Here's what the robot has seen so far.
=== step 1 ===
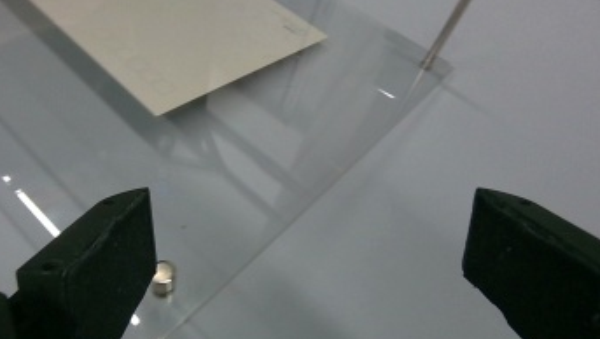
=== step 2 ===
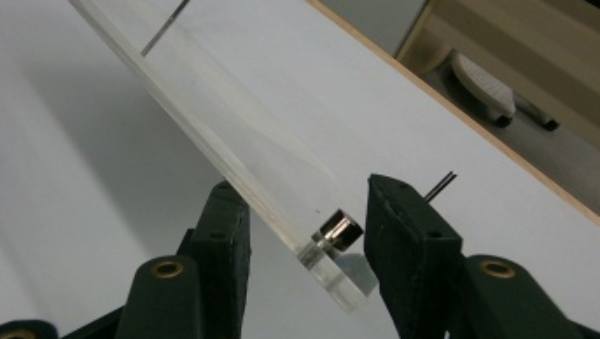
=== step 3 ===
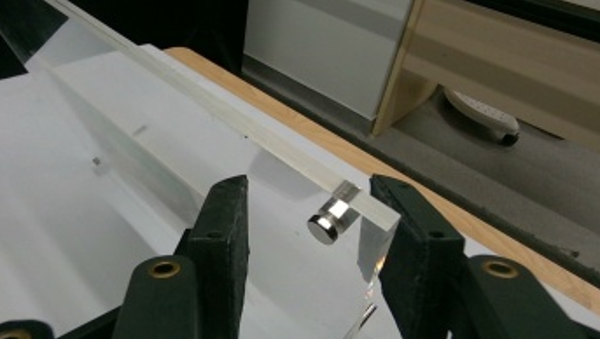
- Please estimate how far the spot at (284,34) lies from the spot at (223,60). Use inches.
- 11.7 inches.
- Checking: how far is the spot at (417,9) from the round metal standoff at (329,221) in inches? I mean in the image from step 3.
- 55.2 inches.
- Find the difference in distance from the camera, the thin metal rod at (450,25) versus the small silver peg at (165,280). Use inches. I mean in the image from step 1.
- 3.8 inches.
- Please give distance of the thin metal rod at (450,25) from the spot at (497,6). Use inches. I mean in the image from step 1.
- 5.1 inches.
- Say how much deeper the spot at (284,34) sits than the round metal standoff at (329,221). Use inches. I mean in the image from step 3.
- 63.1 inches.
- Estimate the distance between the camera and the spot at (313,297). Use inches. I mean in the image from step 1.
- 6.1 inches.
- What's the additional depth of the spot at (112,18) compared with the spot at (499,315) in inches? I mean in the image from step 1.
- 2.6 inches.
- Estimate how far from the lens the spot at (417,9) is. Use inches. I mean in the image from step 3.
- 52.0 inches.
